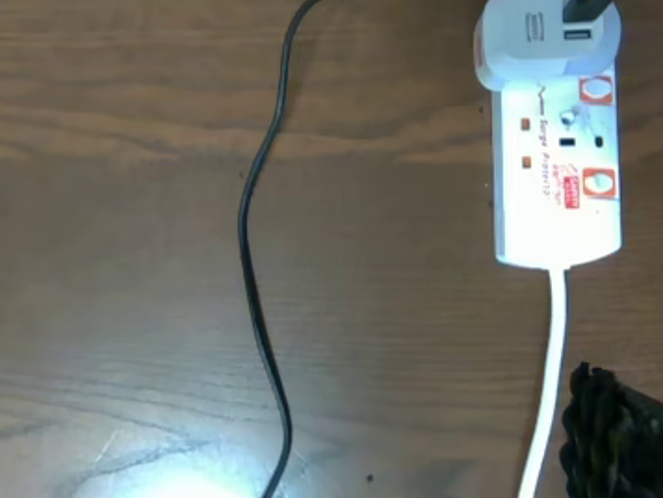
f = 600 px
Need depth of the white socket strip @ (x=556, y=177) from the camera.
361 millimeters
Work out how far the white plug @ (x=541, y=21) is from the camera's viewpoint.
331 millimeters
Tell me how far into the scene point (x=65, y=353) sits, measured from the camera.
384 millimeters
